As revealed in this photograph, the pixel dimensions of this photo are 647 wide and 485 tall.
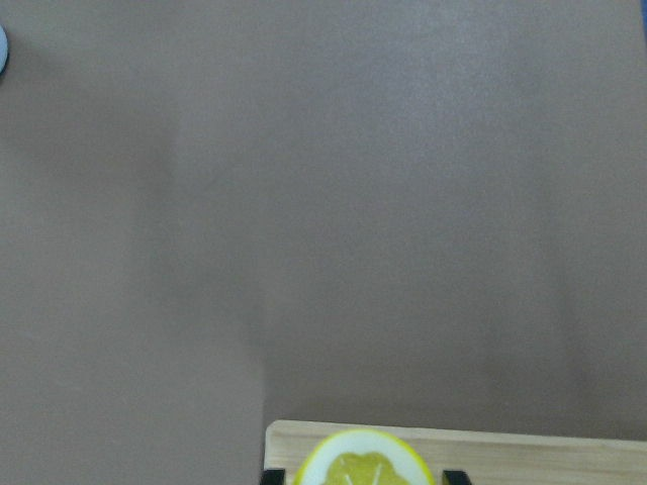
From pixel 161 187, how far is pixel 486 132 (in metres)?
0.179

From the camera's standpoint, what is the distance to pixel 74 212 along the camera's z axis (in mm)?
258

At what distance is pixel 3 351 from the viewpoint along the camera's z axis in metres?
0.244

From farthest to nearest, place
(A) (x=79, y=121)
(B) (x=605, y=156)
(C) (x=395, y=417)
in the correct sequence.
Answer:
(A) (x=79, y=121), (B) (x=605, y=156), (C) (x=395, y=417)

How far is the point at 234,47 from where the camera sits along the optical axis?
0.273 meters

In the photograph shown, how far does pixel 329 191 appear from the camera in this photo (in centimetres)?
25.0

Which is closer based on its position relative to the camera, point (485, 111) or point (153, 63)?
point (485, 111)

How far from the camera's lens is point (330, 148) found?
0.838 feet

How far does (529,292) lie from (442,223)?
2.14 inches

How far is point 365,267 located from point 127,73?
7.08 inches

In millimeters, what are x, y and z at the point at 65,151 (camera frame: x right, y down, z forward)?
(-148, -51, 266)

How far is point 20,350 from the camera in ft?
0.800

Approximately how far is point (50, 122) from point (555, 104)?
0.934 feet

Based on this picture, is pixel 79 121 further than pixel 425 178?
Yes

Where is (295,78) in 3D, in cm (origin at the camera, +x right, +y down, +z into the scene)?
(-1.7, -9.3, 26.6)

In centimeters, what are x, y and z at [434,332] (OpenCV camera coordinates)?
(5.4, 4.5, 23.1)

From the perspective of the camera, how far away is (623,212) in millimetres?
237

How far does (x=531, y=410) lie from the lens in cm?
22.0

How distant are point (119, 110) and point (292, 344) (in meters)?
0.167

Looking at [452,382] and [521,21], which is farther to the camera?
[521,21]

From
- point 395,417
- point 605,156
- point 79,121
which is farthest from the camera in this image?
point 79,121

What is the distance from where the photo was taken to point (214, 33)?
0.275 meters

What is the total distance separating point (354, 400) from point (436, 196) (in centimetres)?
11.2
